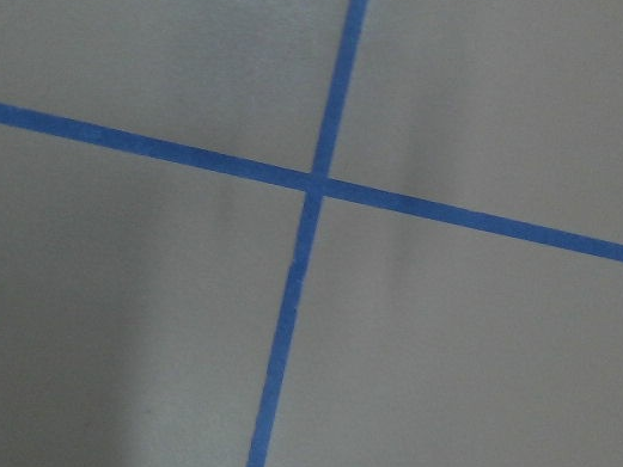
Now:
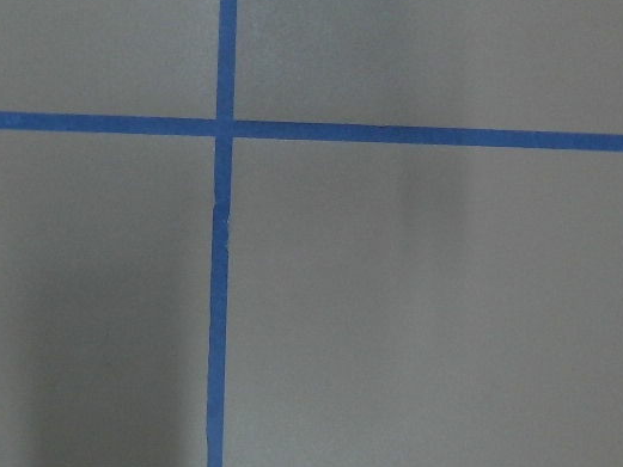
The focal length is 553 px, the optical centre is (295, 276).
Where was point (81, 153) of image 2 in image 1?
[159, 182]
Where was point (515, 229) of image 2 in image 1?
[577, 333]
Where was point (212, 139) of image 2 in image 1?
[303, 193]
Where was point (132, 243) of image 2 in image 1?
[196, 286]
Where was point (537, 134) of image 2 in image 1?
[614, 243]
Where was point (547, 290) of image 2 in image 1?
[594, 397]
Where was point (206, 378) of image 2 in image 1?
[250, 438]
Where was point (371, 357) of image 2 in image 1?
[418, 439]
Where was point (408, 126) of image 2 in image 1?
[496, 213]
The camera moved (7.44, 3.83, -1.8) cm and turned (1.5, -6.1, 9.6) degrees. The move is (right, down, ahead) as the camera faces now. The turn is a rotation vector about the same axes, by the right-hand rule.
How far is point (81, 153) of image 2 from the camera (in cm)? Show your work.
In image 1: (159, 182)
Lens distortion: small
With the camera's turn undone = (159, 182) rotated by (-1.5, 6.1, -9.6) degrees = (208, 217)
Parallax in x = 208 - 81 = 127 px
Pixels from centre = 208 - 295 = -87 px
Depth = (focal length * move right - pixels from centre * move ahead) / parallax = (553 * 7.44 - (-87) * (-1.8)) / 127 = (4114.32 - 156.6) / 127 = 3957.72 / 127 = 31.2 cm
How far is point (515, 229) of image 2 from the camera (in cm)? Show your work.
In image 1: (577, 333)
Lens distortion: small
With the camera's turn undone = (577, 333) rotated by (-1.5, 6.1, -9.6) degrees = (664, 296)
Parallax in x = 664 - 515 = 149 px
Pixels from centre = 664 - 295 = 369 px
Depth = (focal length * move right - pixels from centre * move ahead) / parallax = (553 * 7.44 - 369 * (-1.8)) / 149 = (4114.32 - (-664.2)) / 149 = 4778.52 / 149 = 32.1 cm
